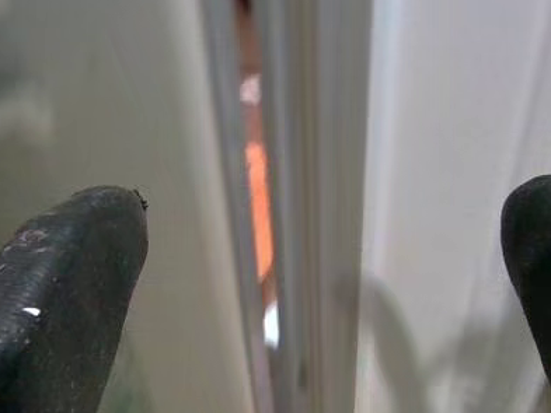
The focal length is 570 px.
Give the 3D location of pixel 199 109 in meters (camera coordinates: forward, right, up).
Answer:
(0.214, -0.028, 0.036)

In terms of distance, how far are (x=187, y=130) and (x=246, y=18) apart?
0.178 feet

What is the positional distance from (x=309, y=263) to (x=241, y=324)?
0.063m

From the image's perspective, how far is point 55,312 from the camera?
2.61 inches

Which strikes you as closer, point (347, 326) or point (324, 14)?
point (324, 14)

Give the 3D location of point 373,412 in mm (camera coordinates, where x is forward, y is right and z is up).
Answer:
(291, 50, -105)

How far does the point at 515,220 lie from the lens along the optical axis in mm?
95

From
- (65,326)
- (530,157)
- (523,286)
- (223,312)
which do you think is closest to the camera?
(65,326)

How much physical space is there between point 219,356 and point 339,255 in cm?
11.5

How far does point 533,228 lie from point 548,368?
2.1 centimetres

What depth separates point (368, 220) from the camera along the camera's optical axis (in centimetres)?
21.3

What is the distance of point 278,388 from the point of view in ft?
1.031

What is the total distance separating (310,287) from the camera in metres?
0.255

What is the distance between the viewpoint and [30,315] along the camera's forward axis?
0.063 meters

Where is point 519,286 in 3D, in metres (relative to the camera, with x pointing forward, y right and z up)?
(0.091, 0.040, -0.013)

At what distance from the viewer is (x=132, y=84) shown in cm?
21.4

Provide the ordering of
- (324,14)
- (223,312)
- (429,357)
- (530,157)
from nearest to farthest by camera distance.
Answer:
(324,14) → (530,157) → (429,357) → (223,312)

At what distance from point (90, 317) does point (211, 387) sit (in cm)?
27.3

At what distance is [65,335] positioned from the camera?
0.069m

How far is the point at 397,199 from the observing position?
20.0 centimetres

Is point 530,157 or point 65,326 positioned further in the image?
point 530,157

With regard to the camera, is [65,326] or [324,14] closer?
[65,326]

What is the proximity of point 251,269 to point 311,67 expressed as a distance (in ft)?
0.359
